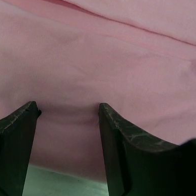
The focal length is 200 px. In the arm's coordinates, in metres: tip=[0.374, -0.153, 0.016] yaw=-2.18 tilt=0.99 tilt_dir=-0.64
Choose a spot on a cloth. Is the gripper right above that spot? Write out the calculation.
Cloth: at (82, 38)
Where the gripper would land: (66, 107)
Gap right in the picture ≈ 0.012 m
Gap up in the picture ≈ 0.052 m
Picture right, in the arm's axes = (cos(yaw), sin(yaw)) = (cos(-2.18), sin(-2.18)) = (-0.572, -0.820)
Picture up, in the arm's axes = (-sin(yaw), cos(yaw)) = (0.820, -0.572)
Move = gap right * picture right + gap up * picture up = 0.012 * (-0.572, -0.820) + 0.052 * (0.820, -0.572) = (0.036, -0.040) m
Target = tip + move = (0.374, -0.153) + (0.036, -0.040) = (0.410, -0.193) m
Distance to move = sqrt(0.036^2 + (-0.040)^2) = 0.054 m
Lined up (within 0.02 m)? 0.054 >= 0.02, so no
